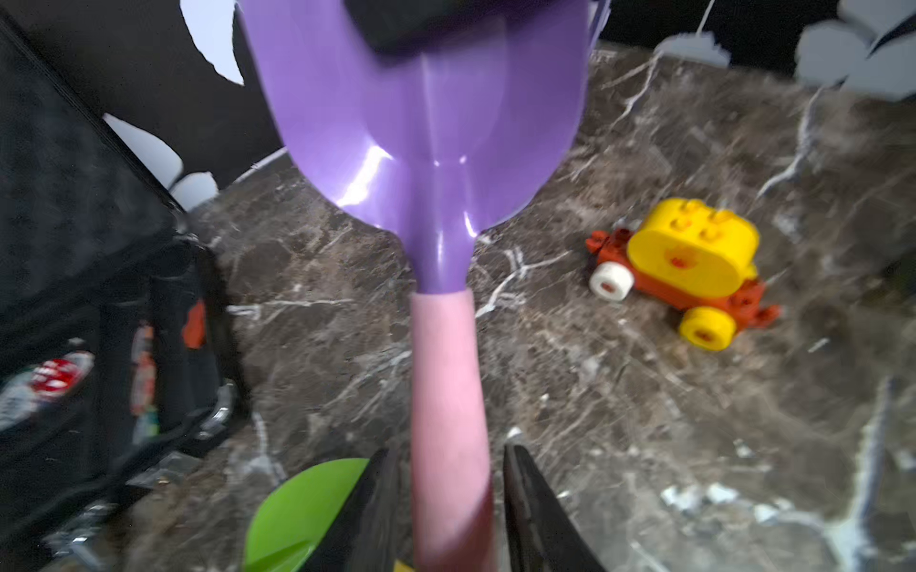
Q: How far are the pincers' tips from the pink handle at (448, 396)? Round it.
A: 0.03m
